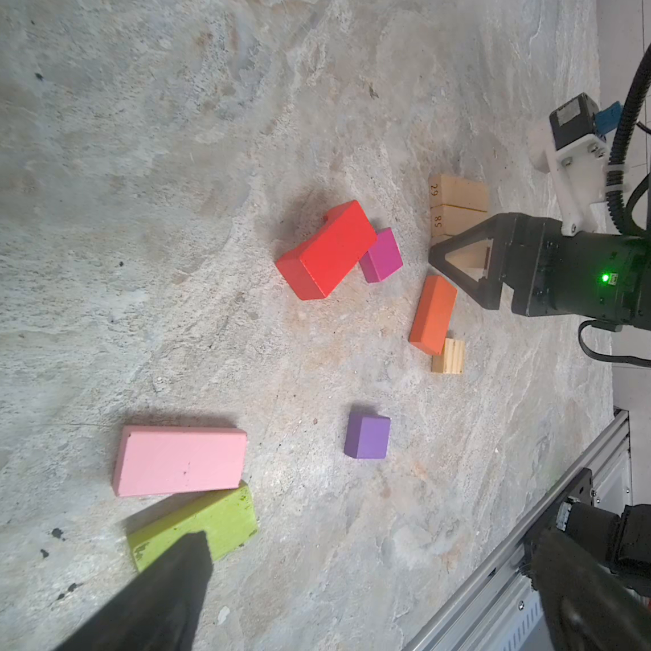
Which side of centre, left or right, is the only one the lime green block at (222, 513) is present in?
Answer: Left
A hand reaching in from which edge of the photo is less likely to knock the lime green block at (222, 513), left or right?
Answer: Right
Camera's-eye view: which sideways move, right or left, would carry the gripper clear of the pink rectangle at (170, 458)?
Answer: Right
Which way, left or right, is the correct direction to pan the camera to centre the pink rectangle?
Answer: Left
